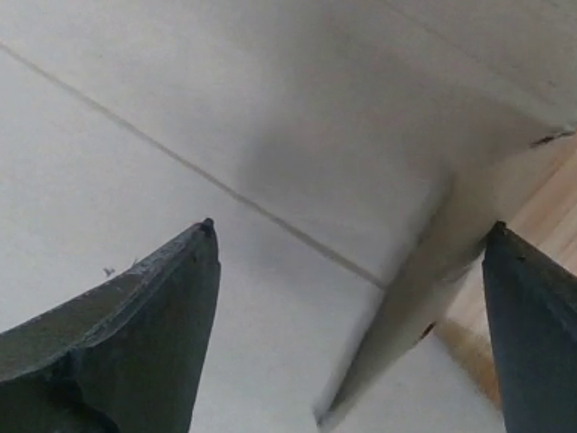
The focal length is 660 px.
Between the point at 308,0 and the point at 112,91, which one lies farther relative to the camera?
the point at 112,91

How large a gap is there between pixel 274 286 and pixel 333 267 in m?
0.02

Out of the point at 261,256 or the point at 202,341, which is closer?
the point at 202,341

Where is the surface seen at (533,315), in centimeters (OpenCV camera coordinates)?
(4.1, 1.6, 10.6)

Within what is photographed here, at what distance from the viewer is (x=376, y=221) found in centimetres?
15.7

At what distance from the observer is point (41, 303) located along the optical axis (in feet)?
0.69

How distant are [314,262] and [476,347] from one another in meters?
0.05

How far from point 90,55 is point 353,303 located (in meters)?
0.09

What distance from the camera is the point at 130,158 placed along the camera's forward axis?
174mm

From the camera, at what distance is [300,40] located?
0.470 ft

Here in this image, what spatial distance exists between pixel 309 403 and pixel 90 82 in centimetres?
10.6

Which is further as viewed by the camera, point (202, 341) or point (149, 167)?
point (149, 167)

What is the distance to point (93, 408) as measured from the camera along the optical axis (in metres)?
0.08

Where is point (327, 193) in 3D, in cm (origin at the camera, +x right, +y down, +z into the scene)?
(1.0, -0.6, 15.8)

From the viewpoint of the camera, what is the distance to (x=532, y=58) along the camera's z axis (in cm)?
12.7

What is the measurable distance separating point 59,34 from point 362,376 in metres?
0.12

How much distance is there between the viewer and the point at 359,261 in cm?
16.3

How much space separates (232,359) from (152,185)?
0.183 feet

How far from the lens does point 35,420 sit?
0.220ft

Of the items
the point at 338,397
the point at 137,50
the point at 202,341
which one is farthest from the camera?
the point at 338,397

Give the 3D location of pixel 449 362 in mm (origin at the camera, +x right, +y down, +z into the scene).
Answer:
(41, 37, 167)

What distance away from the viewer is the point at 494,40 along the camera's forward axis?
12.8 centimetres

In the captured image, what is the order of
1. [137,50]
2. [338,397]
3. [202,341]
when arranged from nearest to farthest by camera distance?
[202,341] → [137,50] → [338,397]
